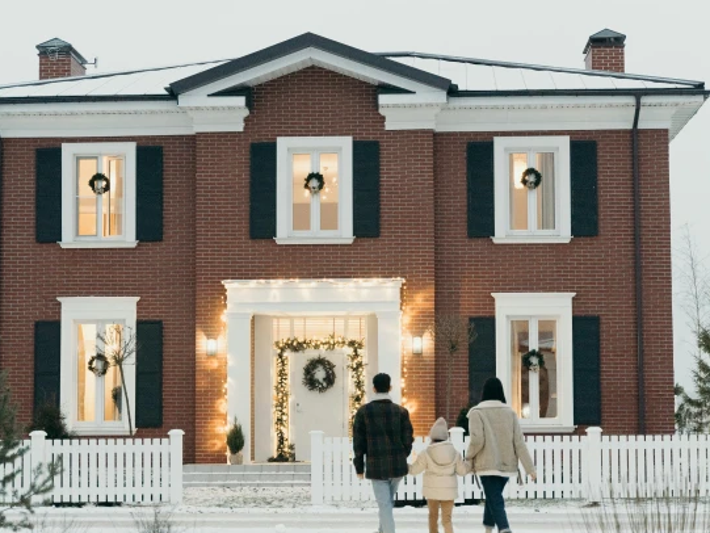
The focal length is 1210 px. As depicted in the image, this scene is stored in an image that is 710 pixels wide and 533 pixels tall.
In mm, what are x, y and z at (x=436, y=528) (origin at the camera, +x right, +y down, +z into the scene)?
(755, 2427, 11151)

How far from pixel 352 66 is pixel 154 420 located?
6459mm

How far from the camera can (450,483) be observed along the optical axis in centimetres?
1082

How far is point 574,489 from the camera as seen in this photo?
51.4 ft

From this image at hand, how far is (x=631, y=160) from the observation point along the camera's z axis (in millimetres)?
19486

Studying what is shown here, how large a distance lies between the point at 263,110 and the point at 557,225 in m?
5.05

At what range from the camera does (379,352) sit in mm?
18818

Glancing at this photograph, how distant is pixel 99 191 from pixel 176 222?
4.44 feet

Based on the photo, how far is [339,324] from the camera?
785 inches

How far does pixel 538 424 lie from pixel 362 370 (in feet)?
9.71

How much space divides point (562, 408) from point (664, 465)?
3709mm

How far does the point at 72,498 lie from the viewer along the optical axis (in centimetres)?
1553

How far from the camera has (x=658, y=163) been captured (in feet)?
64.0

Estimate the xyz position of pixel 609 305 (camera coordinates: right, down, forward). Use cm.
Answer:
(406, 62, 1928)

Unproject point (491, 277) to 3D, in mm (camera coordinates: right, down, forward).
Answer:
(2185, 179, 19347)

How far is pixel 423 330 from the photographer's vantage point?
62.4ft

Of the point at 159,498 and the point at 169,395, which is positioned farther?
the point at 169,395

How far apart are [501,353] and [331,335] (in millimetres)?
2827

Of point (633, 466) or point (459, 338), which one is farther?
point (459, 338)

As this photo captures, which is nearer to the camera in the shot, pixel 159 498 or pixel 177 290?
pixel 159 498

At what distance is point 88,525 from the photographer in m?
13.9
